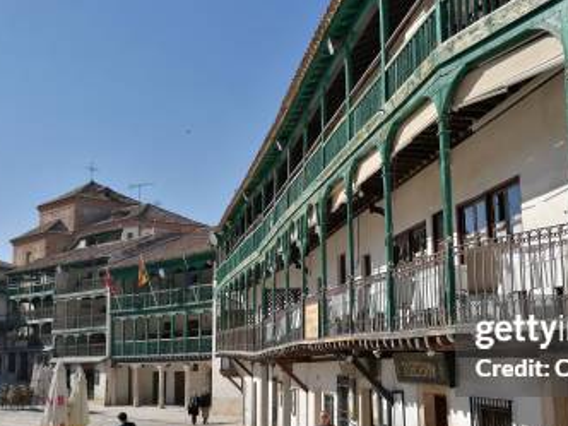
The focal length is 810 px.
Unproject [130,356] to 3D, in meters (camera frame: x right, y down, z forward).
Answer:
(-9.23, 8.74, 50.40)

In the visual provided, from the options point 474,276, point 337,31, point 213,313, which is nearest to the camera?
point 474,276

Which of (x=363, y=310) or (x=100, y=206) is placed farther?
(x=100, y=206)

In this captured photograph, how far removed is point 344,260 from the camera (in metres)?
21.6

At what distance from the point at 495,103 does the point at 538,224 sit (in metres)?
2.06

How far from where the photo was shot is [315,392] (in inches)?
852

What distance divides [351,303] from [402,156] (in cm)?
289

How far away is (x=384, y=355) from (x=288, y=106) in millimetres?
8975

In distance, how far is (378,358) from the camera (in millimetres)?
14259

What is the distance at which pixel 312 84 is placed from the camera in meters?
19.8

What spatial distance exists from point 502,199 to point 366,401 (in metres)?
6.86

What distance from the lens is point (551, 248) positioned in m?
8.38

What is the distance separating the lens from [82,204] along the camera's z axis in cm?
7961

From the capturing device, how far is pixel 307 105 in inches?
835

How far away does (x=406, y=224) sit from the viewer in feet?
53.8

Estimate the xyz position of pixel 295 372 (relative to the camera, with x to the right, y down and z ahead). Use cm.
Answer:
(34, 460, 2353)

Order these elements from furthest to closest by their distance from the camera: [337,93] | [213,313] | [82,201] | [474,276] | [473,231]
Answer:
[82,201] > [213,313] > [337,93] > [473,231] > [474,276]

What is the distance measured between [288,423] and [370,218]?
9.62 meters

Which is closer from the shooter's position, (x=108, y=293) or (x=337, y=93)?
(x=337, y=93)

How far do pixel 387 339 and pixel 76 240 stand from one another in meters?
67.8

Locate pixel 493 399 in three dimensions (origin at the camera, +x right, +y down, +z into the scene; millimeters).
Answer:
(3000, 2675, 11401)

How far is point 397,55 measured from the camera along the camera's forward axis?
13.0 meters

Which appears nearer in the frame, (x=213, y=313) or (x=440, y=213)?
(x=440, y=213)
